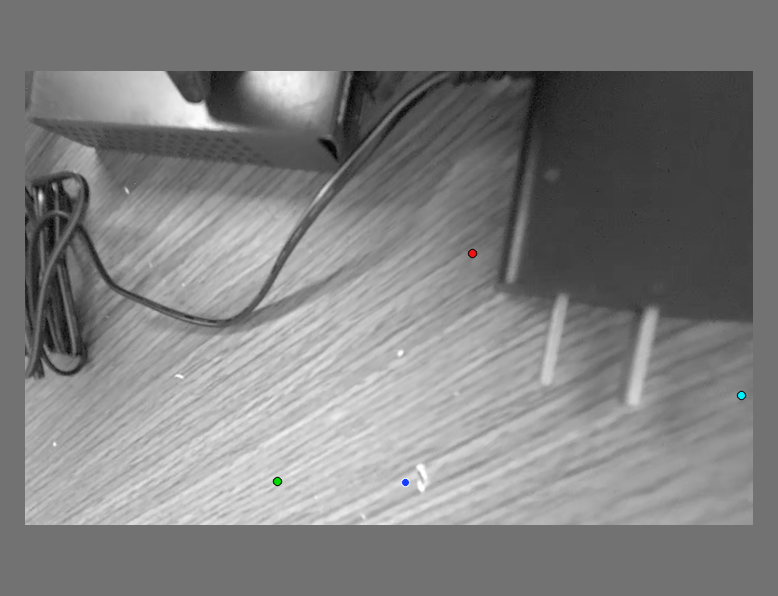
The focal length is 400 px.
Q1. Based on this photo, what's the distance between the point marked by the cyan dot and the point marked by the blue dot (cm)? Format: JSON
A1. {"answer_cm": 6.6}

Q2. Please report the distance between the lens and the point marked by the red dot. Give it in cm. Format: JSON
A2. {"answer_cm": 10.1}

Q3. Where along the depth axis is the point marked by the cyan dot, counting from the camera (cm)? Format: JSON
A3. {"answer_cm": 9.2}

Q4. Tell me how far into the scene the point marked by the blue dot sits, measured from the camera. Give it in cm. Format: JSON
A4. {"answer_cm": 10.3}

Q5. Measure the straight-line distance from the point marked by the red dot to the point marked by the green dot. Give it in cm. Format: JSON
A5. {"answer_cm": 7.7}

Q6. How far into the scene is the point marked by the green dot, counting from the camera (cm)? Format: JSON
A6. {"answer_cm": 10.9}

